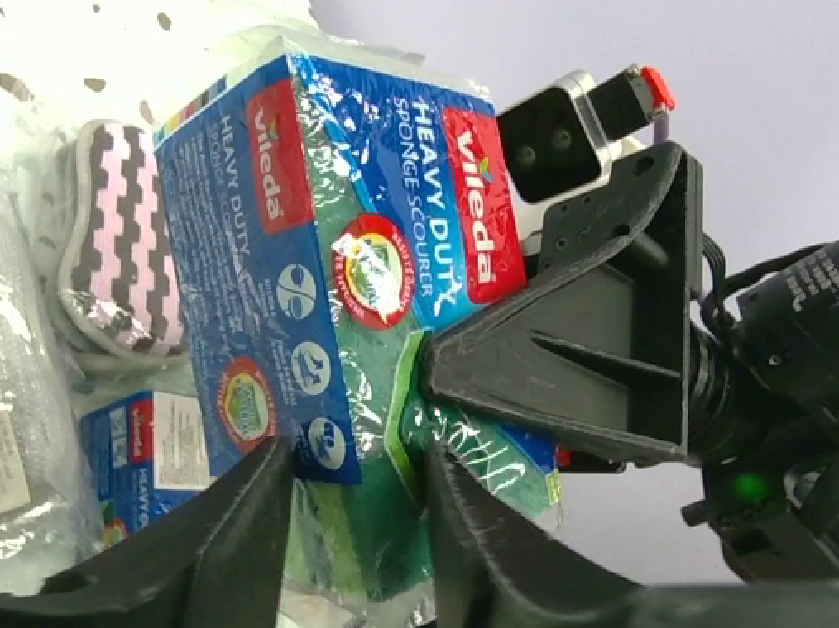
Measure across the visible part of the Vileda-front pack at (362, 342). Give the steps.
Actual size ≈ 12.3 cm
Opposite edges: (311, 38), (404, 589)
Size in the image = √((404 − 311)² + (589 − 38)²) = 559 px
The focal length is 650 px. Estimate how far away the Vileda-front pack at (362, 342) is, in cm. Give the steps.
Depth = focal length × actual size / size in the image = 650 × 12.3 / 559 = 14.3 cm
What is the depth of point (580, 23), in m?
0.638
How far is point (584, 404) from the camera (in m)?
0.175
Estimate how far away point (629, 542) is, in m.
0.689
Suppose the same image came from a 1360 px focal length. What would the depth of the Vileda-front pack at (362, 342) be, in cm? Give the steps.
Depth = focal length × actual size / size in the image = 1360 × 12.3 / 559 = 29.9 cm
